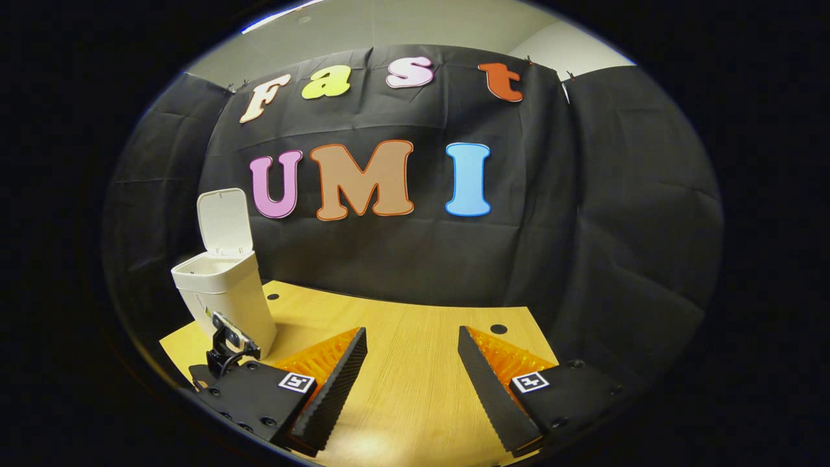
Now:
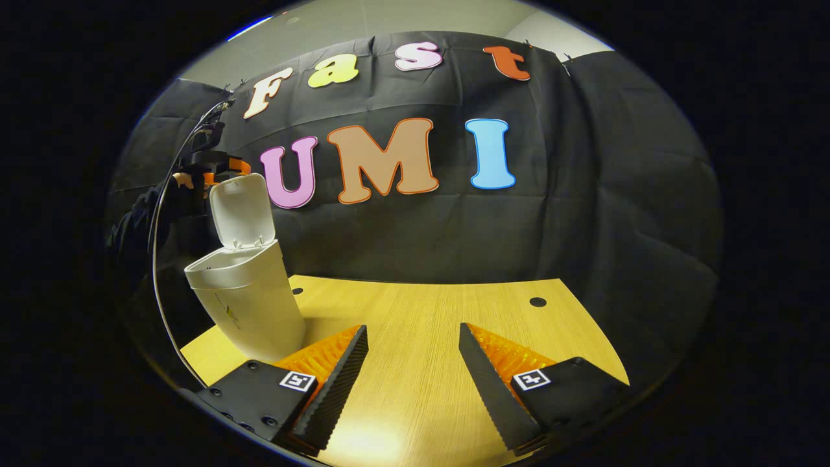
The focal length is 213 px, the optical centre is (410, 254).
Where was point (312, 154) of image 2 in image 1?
[297, 168]
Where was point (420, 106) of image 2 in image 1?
[403, 127]
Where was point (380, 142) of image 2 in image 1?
[360, 162]
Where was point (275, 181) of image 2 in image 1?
[262, 189]
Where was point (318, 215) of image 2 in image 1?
[298, 227]
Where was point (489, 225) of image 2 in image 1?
[458, 251]
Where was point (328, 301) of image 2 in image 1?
[300, 309]
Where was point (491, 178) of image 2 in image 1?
[465, 205]
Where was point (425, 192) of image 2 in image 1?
[399, 215]
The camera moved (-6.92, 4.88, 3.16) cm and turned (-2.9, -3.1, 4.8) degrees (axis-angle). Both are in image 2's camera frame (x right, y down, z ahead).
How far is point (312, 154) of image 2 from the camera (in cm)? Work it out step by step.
In image 1: (297, 168)
Lens distortion: too large to triangulate
Depth ≈ 67.8 cm
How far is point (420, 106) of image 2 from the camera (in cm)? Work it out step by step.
In image 1: (403, 127)
Lens distortion: too large to triangulate
Depth ≈ 58.9 cm
